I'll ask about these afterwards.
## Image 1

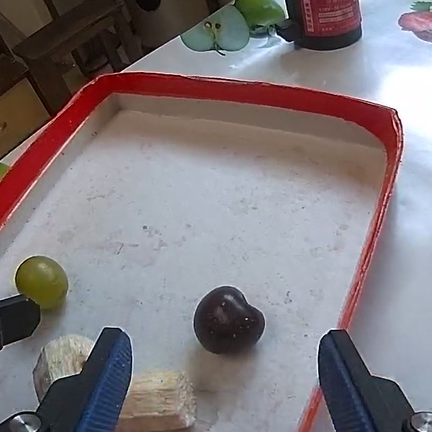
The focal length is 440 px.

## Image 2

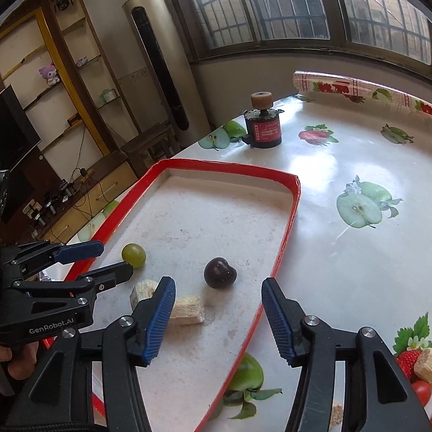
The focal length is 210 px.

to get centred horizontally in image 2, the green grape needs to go right.
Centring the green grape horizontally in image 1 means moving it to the right.
